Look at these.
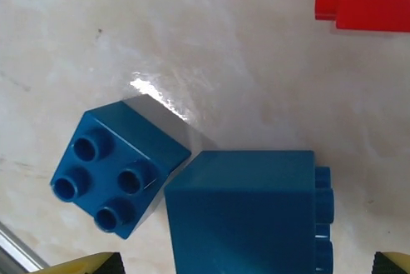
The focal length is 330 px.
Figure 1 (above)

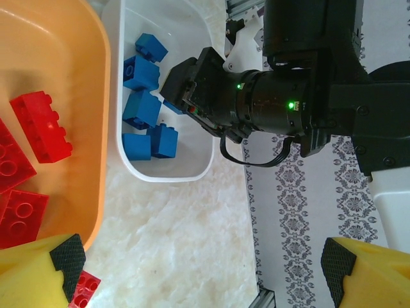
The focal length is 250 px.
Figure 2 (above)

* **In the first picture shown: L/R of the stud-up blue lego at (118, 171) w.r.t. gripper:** left
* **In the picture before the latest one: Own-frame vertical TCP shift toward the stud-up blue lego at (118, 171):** up
